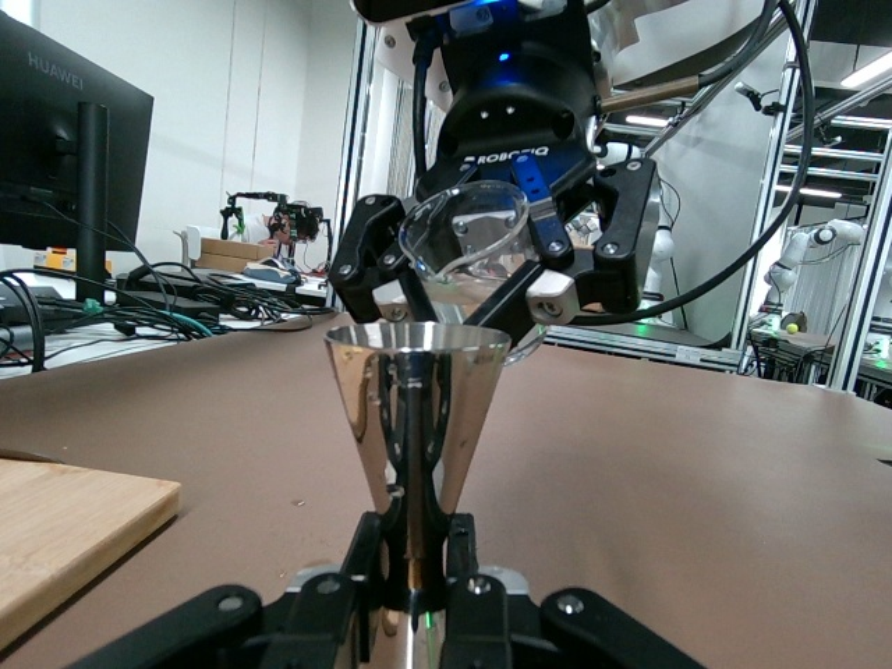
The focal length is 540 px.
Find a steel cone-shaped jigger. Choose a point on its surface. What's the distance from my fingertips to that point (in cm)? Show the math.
Where the fingertips would meet: at (417, 544), depth ≈ 16.4 cm
Steel cone-shaped jigger: at (416, 382), depth ≈ 11.3 cm
Ahead = object depth - fingertip depth = 11.3 - 16.4 = -5.1 cm
Right of the fingertips ≈ 0.3 cm
Down from the fingertips ≈ -5.3 cm
Straight-line distance = √(ahead² + right² + down²) = √((-5.1)² + 0.3² + (-5.3)²) = 7.4 cm
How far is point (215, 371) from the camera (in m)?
0.643
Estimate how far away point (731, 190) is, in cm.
213.9
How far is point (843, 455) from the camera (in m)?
0.665
